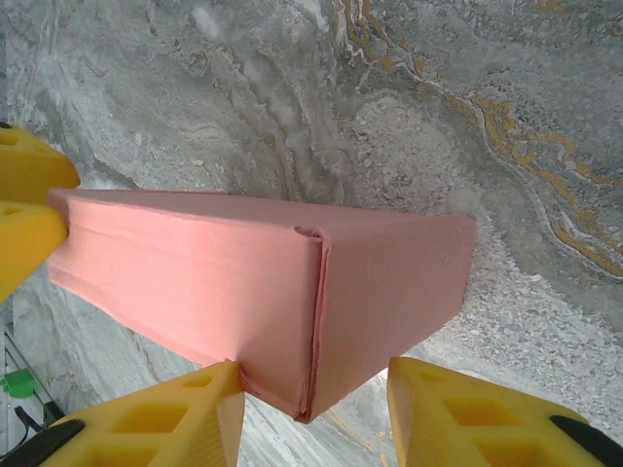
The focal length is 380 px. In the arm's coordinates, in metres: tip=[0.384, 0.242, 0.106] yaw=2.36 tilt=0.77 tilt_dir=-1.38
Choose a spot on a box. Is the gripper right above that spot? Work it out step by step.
Box: at (243, 272)
Going straight down, the gripper lands at: (317, 377)
Gap right in the picture ≈ -0.011 m
Gap up in the picture ≈ 0.026 m
Picture right, in the arm's axes = (cos(yaw), sin(yaw)) = (cos(2.36), sin(2.36)) = (-0.710, 0.704)
Picture up, in the arm's axes = (-sin(yaw), cos(yaw)) = (-0.704, -0.710)
Move = gap right × picture right + gap up × picture up = -0.011 × (-0.710, 0.704) + 0.026 × (-0.704, -0.710) = (-0.010, -0.026) m
Goal = tip + move = (0.384, 0.242) + (-0.010, -0.026) = (0.374, 0.216) m
Length of the move = √((-0.010)² + (-0.026)²) = 0.028 m
Lined up (within 0.02 m)? 0.028 ≥ 0.02, so no
